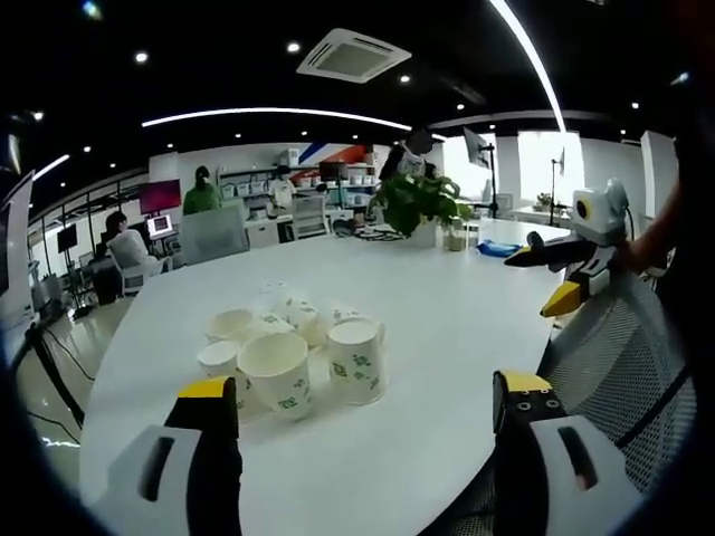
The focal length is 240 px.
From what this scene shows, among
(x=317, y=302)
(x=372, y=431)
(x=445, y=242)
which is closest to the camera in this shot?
(x=372, y=431)

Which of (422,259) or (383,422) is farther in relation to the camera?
(422,259)

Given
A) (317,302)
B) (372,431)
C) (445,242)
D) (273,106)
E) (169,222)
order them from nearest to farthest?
(372,431) < (317,302) < (445,242) < (169,222) < (273,106)

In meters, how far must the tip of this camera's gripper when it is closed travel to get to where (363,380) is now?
0.12

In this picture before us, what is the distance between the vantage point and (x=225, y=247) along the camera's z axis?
139.1 cm

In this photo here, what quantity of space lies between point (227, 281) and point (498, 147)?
614.5 centimetres

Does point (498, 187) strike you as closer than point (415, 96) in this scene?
No

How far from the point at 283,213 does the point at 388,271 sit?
3.39 m

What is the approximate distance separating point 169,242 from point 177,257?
48.2 cm

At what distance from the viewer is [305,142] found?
17.266 feet

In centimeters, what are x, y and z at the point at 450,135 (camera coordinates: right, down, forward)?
(229.9, -346.0, 522.0)

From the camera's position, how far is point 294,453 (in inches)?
6.68

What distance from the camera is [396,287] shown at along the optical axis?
552mm

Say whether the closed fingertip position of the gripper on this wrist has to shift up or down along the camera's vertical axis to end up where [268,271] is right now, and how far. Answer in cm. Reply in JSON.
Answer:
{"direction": "up", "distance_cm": 3.6}

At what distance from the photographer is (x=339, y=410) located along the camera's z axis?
229 millimetres

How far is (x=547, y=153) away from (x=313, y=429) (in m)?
5.96

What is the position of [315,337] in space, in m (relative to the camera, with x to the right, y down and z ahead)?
(-0.069, 0.102, 0.329)

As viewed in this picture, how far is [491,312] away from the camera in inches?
15.71

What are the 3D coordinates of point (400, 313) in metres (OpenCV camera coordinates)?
(0.070, 0.086, 0.435)

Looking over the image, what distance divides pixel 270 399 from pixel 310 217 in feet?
10.04

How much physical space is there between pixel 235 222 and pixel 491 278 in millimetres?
1528

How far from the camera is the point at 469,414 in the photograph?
0.656ft

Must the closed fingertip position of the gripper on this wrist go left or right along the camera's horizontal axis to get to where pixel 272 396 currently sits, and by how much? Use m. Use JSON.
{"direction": "left", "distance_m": 0.082}

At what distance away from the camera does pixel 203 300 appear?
523mm

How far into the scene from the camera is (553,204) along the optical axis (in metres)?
2.10

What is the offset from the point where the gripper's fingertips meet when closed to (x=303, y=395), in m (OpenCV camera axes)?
(-0.057, 0.078, 0.082)

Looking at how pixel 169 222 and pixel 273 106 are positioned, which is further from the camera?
pixel 273 106
